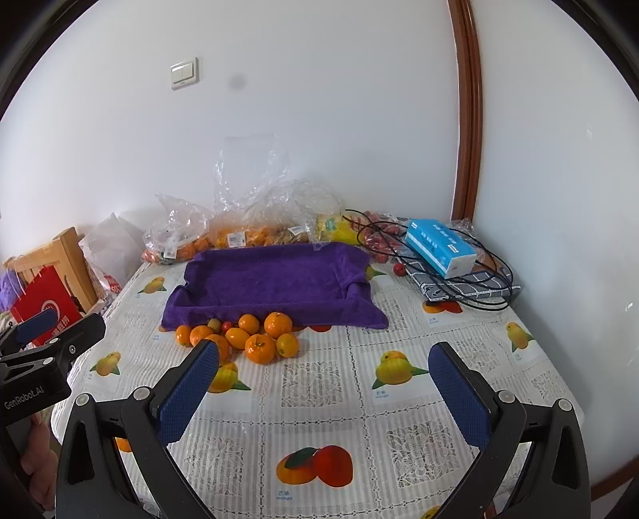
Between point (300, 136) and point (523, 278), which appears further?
point (300, 136)

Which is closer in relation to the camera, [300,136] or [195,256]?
[195,256]

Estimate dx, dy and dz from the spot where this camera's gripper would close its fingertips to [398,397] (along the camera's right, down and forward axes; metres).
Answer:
(0.093, 0.122, 0.143)

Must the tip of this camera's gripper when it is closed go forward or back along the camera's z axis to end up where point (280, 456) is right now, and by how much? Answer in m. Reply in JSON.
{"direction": "forward", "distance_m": 0.086}

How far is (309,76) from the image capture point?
49.0 cm

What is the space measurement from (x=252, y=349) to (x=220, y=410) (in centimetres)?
9.7

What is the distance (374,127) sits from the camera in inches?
22.62

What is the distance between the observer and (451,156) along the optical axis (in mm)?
614

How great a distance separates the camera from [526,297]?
0.44m

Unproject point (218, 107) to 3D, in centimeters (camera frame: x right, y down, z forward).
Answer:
(-28.7, -44.6, 51.1)

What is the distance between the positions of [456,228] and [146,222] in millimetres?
984

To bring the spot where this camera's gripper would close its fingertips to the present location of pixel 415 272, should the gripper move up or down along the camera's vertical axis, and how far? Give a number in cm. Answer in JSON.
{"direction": "up", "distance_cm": 3.5}

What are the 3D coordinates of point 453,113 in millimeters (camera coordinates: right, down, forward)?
(378, -464, 540)

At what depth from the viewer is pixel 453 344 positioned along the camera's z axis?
33.8 centimetres

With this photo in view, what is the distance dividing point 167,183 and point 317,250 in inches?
20.70

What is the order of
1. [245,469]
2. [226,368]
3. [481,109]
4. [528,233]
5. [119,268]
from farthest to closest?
[119,268], [481,109], [528,233], [226,368], [245,469]

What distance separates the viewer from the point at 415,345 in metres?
0.35

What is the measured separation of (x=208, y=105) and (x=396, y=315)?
69.5 cm

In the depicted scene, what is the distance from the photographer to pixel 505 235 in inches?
20.04

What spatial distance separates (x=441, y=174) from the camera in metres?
0.65

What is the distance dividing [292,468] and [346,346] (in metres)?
0.20

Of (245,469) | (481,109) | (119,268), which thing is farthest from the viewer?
(119,268)

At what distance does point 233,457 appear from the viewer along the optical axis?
0.21 m

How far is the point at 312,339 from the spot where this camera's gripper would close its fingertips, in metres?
0.25

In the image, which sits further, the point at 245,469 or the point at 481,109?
the point at 481,109

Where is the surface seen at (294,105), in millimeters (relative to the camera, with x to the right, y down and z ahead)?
(-78, -434, 534)

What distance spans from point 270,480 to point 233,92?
78.9 cm
